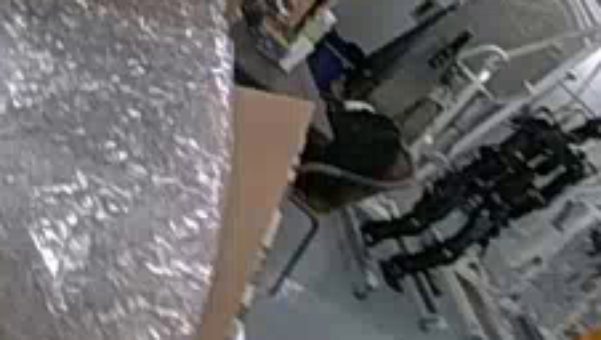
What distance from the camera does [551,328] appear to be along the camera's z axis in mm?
5035

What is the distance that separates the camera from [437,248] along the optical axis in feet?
10.483

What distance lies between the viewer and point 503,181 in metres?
3.133

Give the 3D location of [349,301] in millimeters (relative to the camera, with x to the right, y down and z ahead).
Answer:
(235, 664, 2925)

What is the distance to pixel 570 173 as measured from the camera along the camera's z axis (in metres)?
3.146

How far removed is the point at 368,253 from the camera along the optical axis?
10.796 feet

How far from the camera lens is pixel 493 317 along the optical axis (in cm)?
437.8

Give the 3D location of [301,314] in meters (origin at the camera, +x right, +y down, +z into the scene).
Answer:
(-0.002, 0.641, 2.538)

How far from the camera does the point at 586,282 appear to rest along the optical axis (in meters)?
4.722

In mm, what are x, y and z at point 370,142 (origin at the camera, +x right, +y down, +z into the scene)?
(235, -94, 2084)

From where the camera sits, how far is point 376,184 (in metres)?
1.964

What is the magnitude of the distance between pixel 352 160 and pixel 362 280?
1169 millimetres

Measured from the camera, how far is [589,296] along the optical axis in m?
4.750
